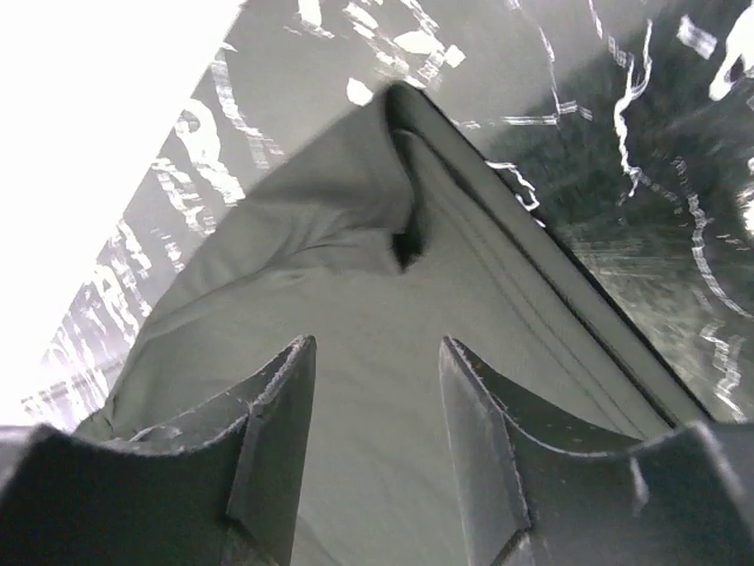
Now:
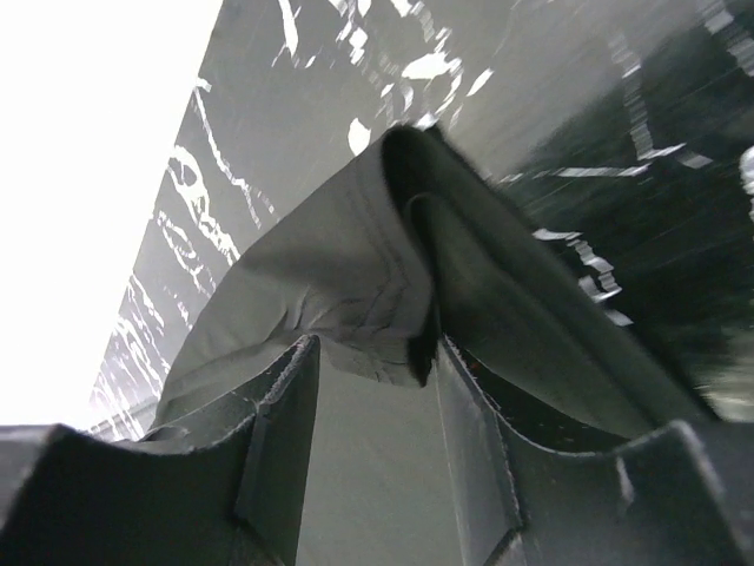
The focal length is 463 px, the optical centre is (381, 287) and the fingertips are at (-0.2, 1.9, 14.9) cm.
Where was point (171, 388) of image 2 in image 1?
[151, 328]
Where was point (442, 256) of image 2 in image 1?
[419, 184]
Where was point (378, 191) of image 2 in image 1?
[378, 132]
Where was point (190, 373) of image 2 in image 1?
[177, 310]
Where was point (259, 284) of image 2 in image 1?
[261, 217]
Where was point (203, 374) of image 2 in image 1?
[192, 309]
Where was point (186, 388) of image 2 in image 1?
[171, 326]
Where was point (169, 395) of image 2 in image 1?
[147, 336]
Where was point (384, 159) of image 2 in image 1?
[386, 106]
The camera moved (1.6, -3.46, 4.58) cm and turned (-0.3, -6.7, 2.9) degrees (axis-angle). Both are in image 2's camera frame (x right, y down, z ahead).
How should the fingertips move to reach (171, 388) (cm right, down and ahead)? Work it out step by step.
Same point in image 1: (151, 328)
Lens distortion: small
Corrected for the turn = (151, 328) rotated by (0.3, 6.7, -2.9) degrees = (217, 333)
Disparity in y = 333 − 388 = -55 px
Pixels from centre = 333 − 287 = 46 px
Depth = (focal length × move down − pixels from centre × move ahead) ÷ disparity = (463 × (-3.46) − 46 × 4.58) ÷ (-55) = (-1601.98 − 210.68) ÷ (-55) = -1812.66 ÷ (-55) = 33.0 cm
Right of the camera ≈ -15.1 cm
Down from the camera ≈ 7.2 cm
Offset = (right, down, depth) − fingertips = (-15.1, 7.2, 33.0) − (-0.2, 1.9, 14.9) = (-14.9, 5.3, 18.1) cm
Would closing now pinch that exact spot? no
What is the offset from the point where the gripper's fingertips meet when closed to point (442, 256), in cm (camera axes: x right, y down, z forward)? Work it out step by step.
Same point in image 1: (419, 184)
Lens distortion: small
Corrected for the turn = (419, 184) rotated by (0.3, 6.7, -2.9) degrees = (469, 177)
Disparity in y = 177 − 256 = -79 px
Pixels from centre = 177 − 287 = -110 px
Depth = (focal length × move down − pixels from centre × move ahead) ÷ disparity = (463 × (-3.46) − (-110) × 4.58) ÷ (-79) = (-1601.98 − (-503.8)) ÷ (-79) = -1098.18 ÷ (-79) = 13.9 cm
Right of the camera = (x − centre x) × depth ÷ focal length = (442 − 381) × 13.9 ÷ 463 = 1.8 cm
Down from the camera = (y − centre y) × depth ÷ focal length = (256 − 287) × 13.9 ÷ 463 = -0.9 cm
Offset = (right, down, depth) − fingertips = (1.8, -0.9, 13.9) − (-0.2, 1.9, 14.9) = (2.0, -2.8, -1.0) cm
Would closing now pinch that exact spot? no
